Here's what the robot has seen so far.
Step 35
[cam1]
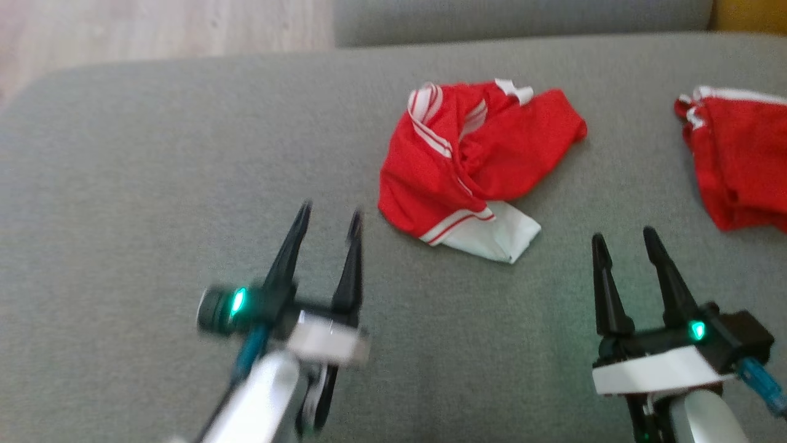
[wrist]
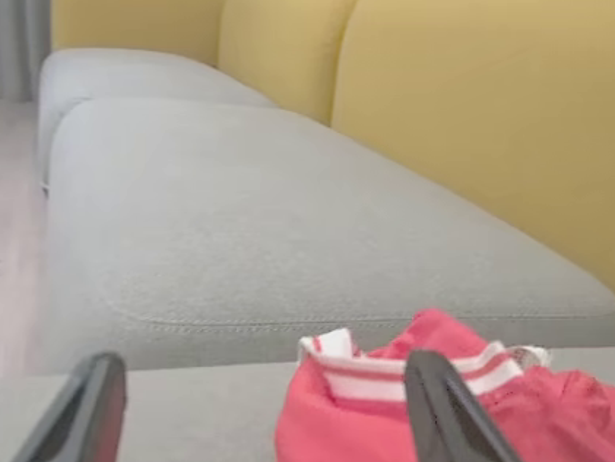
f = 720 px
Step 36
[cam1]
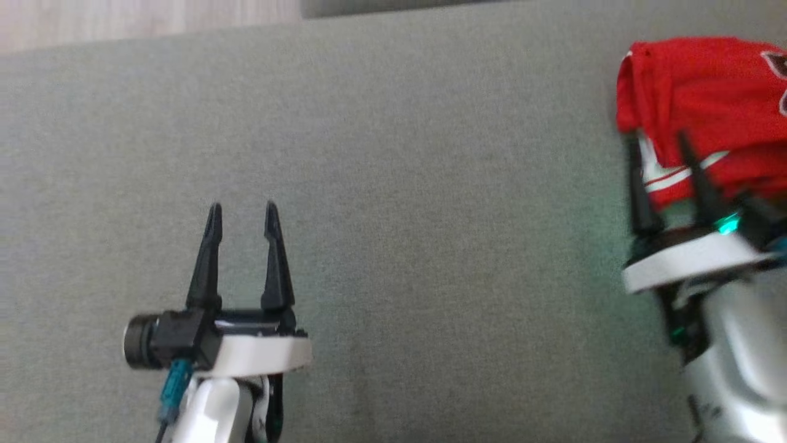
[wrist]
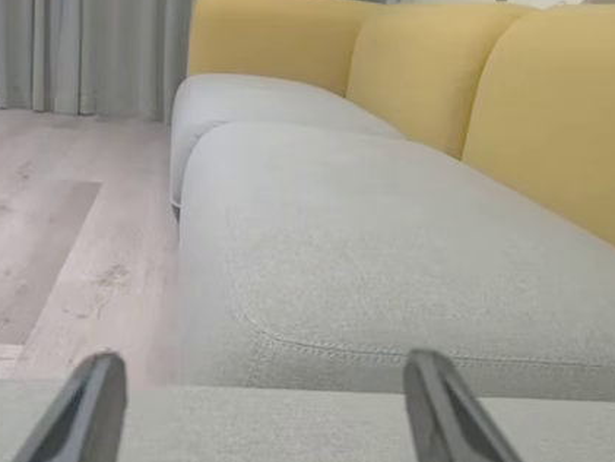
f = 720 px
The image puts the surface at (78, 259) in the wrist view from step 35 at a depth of 672 millimetres.
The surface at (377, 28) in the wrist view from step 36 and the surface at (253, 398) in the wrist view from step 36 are 2209 millimetres apart.
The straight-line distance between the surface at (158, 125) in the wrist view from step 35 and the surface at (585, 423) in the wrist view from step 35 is 1006 millimetres.
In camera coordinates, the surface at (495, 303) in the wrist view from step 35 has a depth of 655 millimetres.
